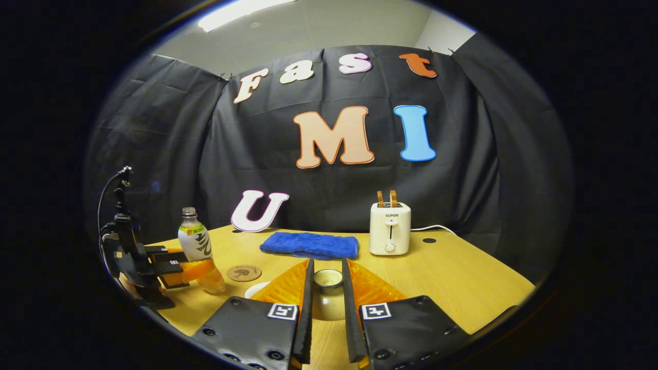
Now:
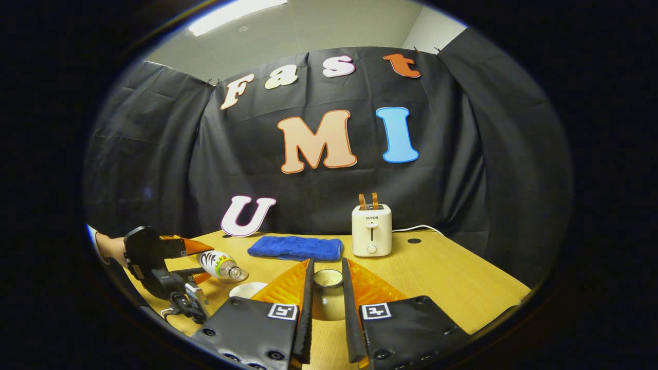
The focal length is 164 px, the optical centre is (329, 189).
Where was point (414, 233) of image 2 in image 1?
[429, 233]
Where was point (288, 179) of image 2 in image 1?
[302, 174]
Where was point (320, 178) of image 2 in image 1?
[336, 174]
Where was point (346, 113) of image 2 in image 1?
[364, 109]
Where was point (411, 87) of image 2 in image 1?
[428, 86]
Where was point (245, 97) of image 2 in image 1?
[259, 91]
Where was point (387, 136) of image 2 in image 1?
[405, 134]
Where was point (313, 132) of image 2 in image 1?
[330, 128]
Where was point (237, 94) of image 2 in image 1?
[251, 88]
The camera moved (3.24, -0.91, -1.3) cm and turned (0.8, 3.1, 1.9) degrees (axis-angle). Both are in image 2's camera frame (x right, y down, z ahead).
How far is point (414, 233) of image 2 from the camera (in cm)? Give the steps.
Same point in image 1: (429, 233)
Lens distortion: too large to triangulate
Depth ~ 64.1 cm
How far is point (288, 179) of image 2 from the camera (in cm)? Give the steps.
Same point in image 1: (302, 174)
Lens distortion: small
Without the rotation = (302, 174) rotated by (-0.8, -3.1, -1.9) degrees = (292, 177)
Parallax in x = 292 - 288 = 4 px, too small to triangulate
Depth ~ 82.6 cm
